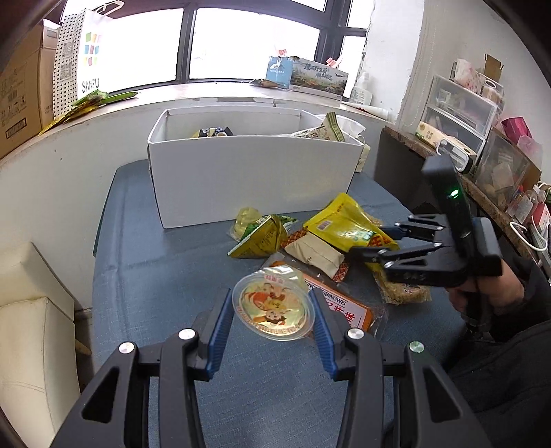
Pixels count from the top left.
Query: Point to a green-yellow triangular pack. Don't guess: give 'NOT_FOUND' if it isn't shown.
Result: (258,238)
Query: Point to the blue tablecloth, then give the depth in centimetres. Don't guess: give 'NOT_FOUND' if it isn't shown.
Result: (155,276), 20.6 cm
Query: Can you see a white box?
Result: yes
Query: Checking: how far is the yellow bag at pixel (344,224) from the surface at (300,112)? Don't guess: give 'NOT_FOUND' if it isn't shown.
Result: approx. 28.5 cm
